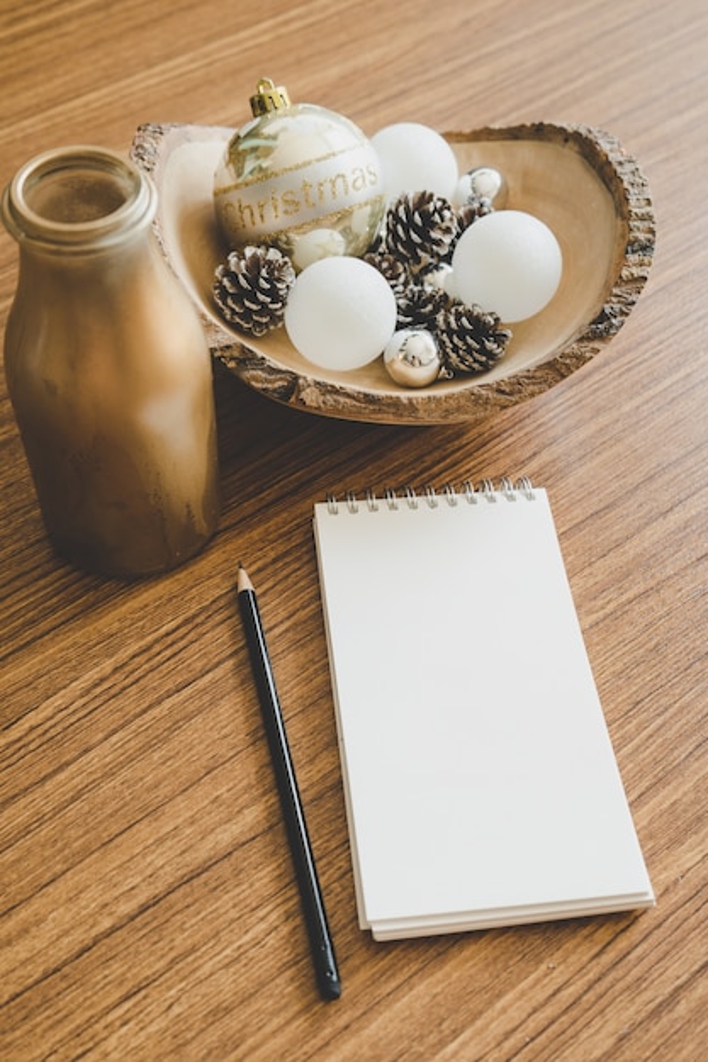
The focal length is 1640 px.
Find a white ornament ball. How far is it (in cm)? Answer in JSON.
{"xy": [340, 313], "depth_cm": 70.0}
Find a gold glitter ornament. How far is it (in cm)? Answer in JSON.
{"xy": [299, 180], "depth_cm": 72.3}
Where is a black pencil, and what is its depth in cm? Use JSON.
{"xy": [289, 793], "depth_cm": 63.3}
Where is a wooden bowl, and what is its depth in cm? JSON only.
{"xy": [533, 352], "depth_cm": 71.6}
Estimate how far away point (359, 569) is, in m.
0.690
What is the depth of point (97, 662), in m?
0.667
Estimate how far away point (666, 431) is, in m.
0.758
